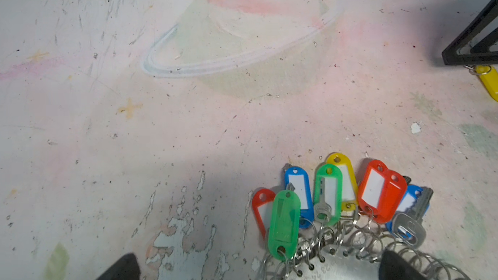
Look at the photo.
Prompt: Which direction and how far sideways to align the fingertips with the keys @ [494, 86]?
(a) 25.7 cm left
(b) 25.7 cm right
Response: b

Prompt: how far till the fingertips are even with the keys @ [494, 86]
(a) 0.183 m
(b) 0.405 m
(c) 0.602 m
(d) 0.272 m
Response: a

